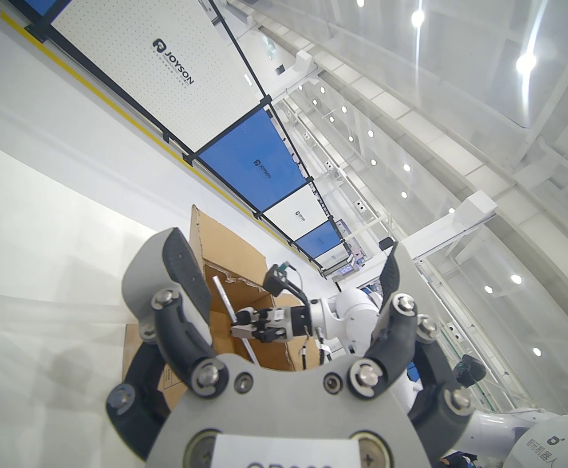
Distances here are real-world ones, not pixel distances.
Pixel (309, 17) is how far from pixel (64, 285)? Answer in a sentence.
Pixel (64, 285) and pixel (309, 17) are 12.81 m apart.
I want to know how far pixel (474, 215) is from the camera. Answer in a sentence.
Pixel (474, 215) sits 5.84 m from the camera.
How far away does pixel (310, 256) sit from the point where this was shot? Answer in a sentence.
From where the picture was taken, pixel (310, 256) is about 5.20 m away.
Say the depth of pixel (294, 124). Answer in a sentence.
The distance from the camera to pixel (294, 124) is 9.18 m.
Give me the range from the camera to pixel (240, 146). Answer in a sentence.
In this image, the depth of pixel (240, 146) is roughly 2.47 m.
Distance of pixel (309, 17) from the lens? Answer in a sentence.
From the viewpoint of this photo, pixel (309, 17) is 8.70 m away.
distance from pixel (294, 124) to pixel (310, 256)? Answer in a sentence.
The real-world distance between pixel (294, 124) and pixel (310, 256) is approximately 6.68 m.
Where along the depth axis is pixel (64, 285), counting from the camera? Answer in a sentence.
From the viewpoint of this photo, pixel (64, 285) is 0.32 m away.
